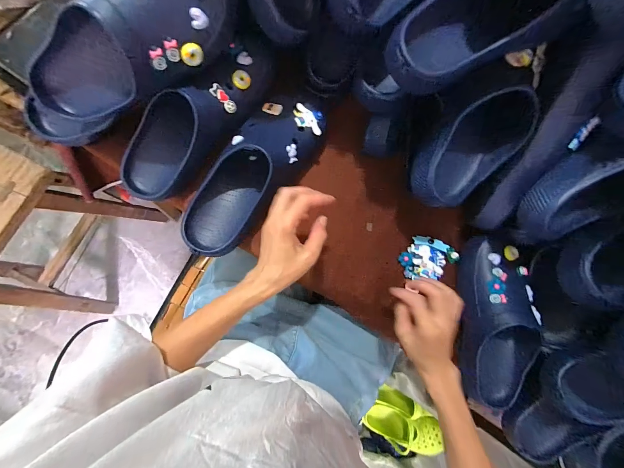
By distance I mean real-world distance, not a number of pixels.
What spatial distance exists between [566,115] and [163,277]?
1.197 metres

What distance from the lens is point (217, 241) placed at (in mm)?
434

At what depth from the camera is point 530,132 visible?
381 millimetres

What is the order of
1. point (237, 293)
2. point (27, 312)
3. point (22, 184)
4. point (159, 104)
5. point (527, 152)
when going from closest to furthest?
1. point (237, 293)
2. point (527, 152)
3. point (159, 104)
4. point (22, 184)
5. point (27, 312)

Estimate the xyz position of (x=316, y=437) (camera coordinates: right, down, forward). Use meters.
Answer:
(0.005, 0.222, 0.312)

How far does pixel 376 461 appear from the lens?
989mm

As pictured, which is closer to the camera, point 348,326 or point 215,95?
point 215,95

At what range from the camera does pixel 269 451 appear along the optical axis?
245 millimetres

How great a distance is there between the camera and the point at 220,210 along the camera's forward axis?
1.473 ft

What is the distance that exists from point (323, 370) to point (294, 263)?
253 millimetres

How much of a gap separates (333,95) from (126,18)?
28.5 cm

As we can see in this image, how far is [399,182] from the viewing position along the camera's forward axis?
48.8cm

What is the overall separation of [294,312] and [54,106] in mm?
473

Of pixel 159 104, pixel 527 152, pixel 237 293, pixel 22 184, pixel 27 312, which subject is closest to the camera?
pixel 237 293

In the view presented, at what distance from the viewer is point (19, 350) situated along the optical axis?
1023mm

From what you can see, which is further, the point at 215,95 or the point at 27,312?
the point at 27,312

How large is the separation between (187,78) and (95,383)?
0.337 metres

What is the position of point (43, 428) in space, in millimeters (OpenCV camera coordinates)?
(-164, 119, 175)

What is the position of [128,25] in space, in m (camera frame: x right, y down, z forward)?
(-0.187, -0.212, 0.291)

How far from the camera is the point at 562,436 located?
0.480 m

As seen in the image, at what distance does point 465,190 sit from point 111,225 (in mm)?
1158

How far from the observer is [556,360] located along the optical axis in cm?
48.7

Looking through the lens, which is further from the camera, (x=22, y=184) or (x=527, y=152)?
(x=22, y=184)
